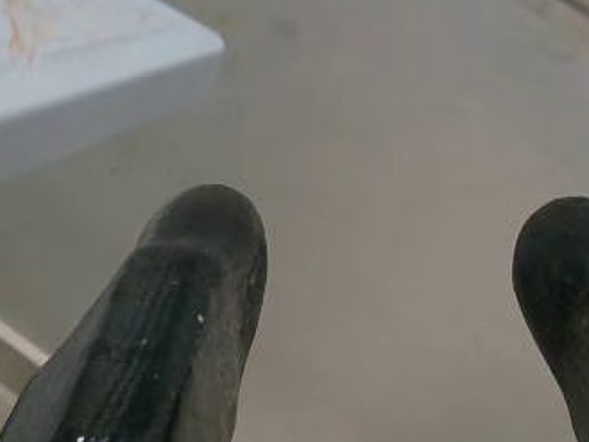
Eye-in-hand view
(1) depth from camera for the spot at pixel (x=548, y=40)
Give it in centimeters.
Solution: 61.9 cm
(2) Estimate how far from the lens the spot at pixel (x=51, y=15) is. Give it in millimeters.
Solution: 430 mm
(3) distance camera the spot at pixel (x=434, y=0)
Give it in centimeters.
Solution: 64.6 cm
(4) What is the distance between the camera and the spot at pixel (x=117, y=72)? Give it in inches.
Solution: 16.3 in
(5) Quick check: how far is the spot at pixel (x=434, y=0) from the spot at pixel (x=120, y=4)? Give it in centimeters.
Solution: 29.1 cm
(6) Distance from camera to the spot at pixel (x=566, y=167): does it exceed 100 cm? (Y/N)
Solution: N
